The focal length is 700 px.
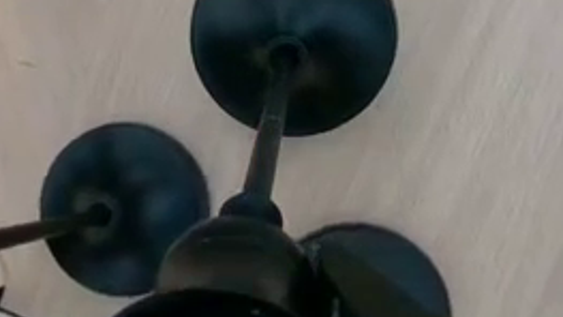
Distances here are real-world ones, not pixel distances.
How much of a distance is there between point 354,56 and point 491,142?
114 millimetres

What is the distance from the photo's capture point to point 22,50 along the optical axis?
0.431 m

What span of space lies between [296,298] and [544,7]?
0.210m

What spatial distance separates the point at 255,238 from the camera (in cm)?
9.8

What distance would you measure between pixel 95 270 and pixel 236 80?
0.424 feet

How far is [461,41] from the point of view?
0.263m

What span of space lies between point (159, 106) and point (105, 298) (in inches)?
3.16

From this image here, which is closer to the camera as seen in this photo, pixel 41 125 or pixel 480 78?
pixel 480 78

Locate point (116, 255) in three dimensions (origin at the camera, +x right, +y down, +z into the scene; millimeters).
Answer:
(-63, 37, 257)

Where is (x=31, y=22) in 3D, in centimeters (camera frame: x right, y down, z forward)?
(-16.2, -8.7, 43.1)

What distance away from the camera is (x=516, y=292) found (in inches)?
10.22

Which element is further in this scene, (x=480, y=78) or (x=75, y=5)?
(x=75, y=5)

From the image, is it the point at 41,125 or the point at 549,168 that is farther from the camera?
the point at 41,125

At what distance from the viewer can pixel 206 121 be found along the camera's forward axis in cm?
27.1

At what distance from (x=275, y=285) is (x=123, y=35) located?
20.9 centimetres

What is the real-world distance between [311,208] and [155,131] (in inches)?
2.65

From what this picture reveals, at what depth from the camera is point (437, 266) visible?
0.262 m

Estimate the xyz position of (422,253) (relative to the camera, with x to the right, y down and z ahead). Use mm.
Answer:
(51, 35, 259)

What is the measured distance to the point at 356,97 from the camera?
0.554 feet

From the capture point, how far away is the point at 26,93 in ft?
1.412

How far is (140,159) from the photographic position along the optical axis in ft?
0.856
